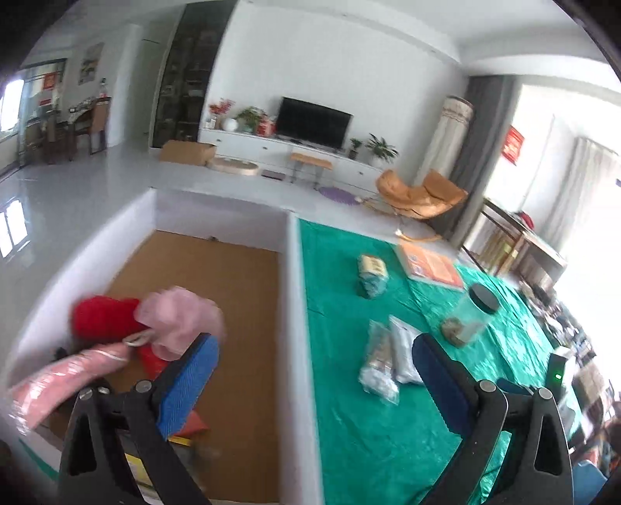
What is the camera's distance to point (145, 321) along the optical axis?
0.213 meters

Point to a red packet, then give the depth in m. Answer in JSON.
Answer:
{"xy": [155, 361], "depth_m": 0.206}

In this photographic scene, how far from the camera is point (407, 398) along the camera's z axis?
29.4 centimetres

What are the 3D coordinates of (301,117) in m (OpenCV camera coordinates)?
(-0.149, -1.788, 2.480)

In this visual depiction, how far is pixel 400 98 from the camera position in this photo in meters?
2.290

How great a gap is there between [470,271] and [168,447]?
93.2 centimetres

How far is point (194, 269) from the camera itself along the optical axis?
37.7 cm

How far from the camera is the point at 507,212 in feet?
6.025

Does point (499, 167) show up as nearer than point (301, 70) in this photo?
Yes

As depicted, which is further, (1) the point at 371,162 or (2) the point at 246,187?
(1) the point at 371,162

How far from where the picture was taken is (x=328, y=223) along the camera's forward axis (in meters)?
1.996

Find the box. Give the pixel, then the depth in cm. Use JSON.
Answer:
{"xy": [299, 311], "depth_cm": 25.0}

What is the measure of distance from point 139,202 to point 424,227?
2835mm

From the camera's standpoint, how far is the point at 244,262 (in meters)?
0.432

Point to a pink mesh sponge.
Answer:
[179,319]

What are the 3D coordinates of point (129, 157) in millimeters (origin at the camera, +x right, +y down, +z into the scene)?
(-2442, -1454, 2222)

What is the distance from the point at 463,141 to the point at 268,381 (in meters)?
3.188

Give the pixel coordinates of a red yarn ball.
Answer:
[101,315]

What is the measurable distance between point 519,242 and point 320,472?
242.0 cm

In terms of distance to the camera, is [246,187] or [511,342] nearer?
[511,342]

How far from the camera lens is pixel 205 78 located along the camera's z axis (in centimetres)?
204.1
